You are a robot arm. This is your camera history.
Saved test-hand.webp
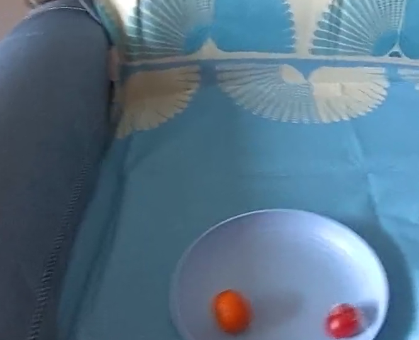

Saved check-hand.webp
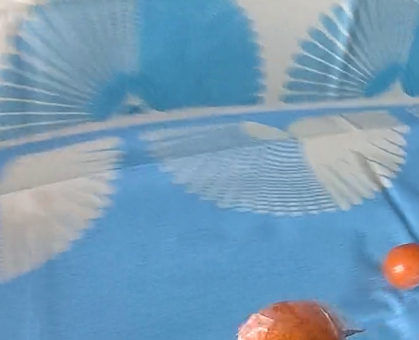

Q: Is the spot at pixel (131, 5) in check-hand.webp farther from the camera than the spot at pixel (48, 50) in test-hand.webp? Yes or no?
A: no
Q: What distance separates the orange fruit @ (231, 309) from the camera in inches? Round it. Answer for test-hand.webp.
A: ~15 inches
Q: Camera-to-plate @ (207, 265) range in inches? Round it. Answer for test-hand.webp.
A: ~17 inches
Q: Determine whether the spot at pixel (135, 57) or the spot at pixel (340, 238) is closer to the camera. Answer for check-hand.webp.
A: the spot at pixel (340, 238)
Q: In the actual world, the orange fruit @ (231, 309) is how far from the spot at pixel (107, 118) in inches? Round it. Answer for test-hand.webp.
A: ~15 inches
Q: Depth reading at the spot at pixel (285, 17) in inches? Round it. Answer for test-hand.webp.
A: ~27 inches
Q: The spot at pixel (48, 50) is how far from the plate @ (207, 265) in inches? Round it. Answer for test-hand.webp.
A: ~14 inches
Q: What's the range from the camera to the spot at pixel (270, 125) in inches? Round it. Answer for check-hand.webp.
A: ~18 inches
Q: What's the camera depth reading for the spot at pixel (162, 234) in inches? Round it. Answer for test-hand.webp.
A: ~19 inches
